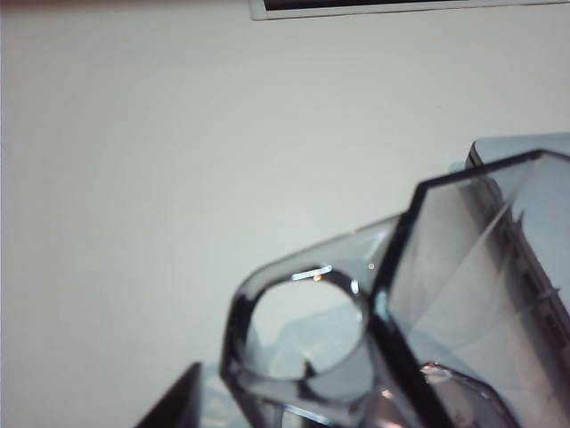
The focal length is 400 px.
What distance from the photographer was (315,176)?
234 mm

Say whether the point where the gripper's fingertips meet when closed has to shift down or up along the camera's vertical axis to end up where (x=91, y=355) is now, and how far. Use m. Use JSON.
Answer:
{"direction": "down", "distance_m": 0.019}

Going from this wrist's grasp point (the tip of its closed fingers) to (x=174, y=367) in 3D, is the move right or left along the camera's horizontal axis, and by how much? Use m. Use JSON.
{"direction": "left", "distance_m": 0.038}

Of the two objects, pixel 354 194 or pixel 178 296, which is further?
pixel 354 194

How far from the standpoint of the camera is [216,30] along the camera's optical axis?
350 millimetres

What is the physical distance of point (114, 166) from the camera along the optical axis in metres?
0.24

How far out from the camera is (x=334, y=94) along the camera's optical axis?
289mm

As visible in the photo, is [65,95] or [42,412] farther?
[65,95]

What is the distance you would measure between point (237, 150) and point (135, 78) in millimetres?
114

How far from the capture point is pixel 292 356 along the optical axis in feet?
0.56

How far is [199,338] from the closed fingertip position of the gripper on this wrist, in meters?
0.08

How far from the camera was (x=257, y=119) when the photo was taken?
0.27 metres

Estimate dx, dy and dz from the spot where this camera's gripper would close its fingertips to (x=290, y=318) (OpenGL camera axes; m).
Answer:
(0.008, -0.007, -0.082)

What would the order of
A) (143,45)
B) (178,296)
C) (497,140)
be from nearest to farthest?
(178,296) < (497,140) < (143,45)

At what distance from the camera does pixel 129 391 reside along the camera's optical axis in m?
0.16

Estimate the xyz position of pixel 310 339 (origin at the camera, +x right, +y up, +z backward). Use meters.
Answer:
(0.008, -0.053, -0.173)

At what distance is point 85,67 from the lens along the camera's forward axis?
310 mm

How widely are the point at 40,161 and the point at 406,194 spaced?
21.4cm

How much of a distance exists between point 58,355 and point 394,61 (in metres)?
0.29

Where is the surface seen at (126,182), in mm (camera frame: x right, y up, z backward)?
(-94, 19, -230)

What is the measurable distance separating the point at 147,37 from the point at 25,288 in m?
0.24

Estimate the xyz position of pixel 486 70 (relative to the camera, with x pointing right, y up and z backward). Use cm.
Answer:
(14.8, 11.0, -31.0)

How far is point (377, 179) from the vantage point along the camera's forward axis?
233 mm

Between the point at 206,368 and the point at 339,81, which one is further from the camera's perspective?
the point at 339,81

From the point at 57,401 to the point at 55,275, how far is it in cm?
6.0

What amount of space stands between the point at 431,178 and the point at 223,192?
0.12 metres

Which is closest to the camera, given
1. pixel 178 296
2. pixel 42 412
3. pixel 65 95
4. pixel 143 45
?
pixel 42 412
